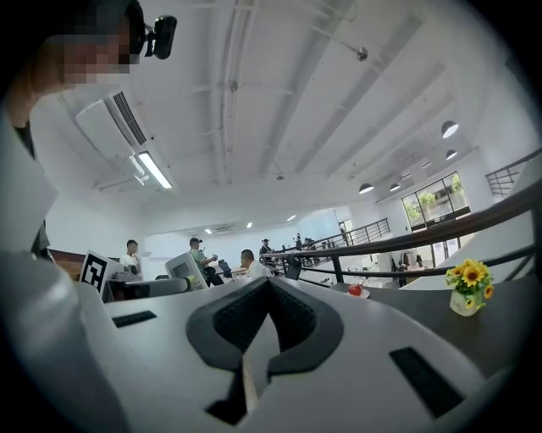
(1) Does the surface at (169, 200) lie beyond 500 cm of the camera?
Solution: No.
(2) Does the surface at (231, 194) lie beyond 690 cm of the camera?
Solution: No.
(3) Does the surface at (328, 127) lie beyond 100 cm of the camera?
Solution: Yes.
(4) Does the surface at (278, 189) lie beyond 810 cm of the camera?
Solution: No.
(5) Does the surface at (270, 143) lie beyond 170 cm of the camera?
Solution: Yes.
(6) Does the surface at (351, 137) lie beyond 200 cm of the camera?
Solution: Yes.
